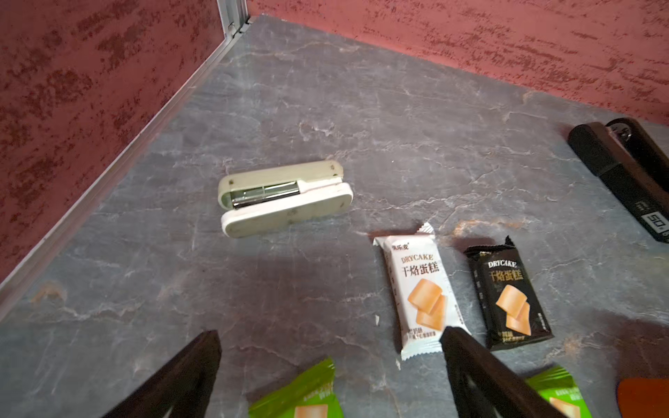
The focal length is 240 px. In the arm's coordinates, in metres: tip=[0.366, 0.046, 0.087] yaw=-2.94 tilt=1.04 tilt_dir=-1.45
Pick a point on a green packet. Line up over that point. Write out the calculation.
Green packet: pixel (295, 398)
Where the gripper would land: (317, 351)
Gap right in the image ≈ -0.013 m
Gap up in the image ≈ -0.023 m
Image right, in the arm's axes = (cos(yaw), sin(yaw)) = (cos(-2.94), sin(-2.94)) = (-0.980, -0.200)
Image up, in the arm's axes = (-sin(yaw), cos(yaw)) = (0.200, -0.980)
Move = gap right × image right + gap up × image up = -0.013 × (-0.980, -0.200) + (-0.023) × (0.200, -0.980) = (0.008, 0.025) m
Target = tip + move = (0.366, 0.046) + (0.008, 0.025) = (0.374, 0.071) m
Distance to move = √(0.008² + 0.025²) = 0.026 m
Already lined up (within 0.02 m)? 0.026 ≥ 0.02, so no
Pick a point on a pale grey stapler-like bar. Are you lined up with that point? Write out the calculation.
Pale grey stapler-like bar: pixel (286, 197)
Where the gripper would land: (317, 351)
Gap right in the image ≈ -0.029 m
Gap up in the image ≈ 0.094 m
Image right, in the arm's axes = (cos(yaw), sin(yaw)) = (cos(-2.94), sin(-2.94)) = (-0.980, -0.200)
Image up, in the arm's axes = (-sin(yaw), cos(yaw)) = (0.200, -0.980)
Move = gap right × image right + gap up × image up = -0.029 × (-0.980, -0.200) + 0.094 × (0.200, -0.980) = (0.047, -0.086) m
Target = tip + move = (0.366, 0.046) + (0.047, -0.086) = (0.413, -0.040) m
Distance to move = √(0.047² + (-0.086)²) = 0.098 m
Lined up (within 0.02 m)? 0.098 ≥ 0.02, so no
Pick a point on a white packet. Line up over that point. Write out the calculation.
White packet: pixel (416, 289)
Where the gripper would land: (317, 351)
Gap right in the image ≈ 0.071 m
Gap up in the image ≈ 0.036 m
Image right, in the arm's axes = (cos(yaw), sin(yaw)) = (cos(-2.94), sin(-2.94)) = (-0.980, -0.200)
Image up, in the arm's axes = (-sin(yaw), cos(yaw)) = (0.200, -0.980)
Move = gap right × image right + gap up × image up = 0.071 × (-0.980, -0.200) + 0.036 × (0.200, -0.980) = (-0.062, -0.049) m
Target = tip + move = (0.366, 0.046) + (-0.062, -0.049) = (0.304, -0.003) m
Distance to move = √((-0.062)² + (-0.049)²) = 0.079 m
Already lined up (within 0.02 m)? 0.079 ≥ 0.02, so no
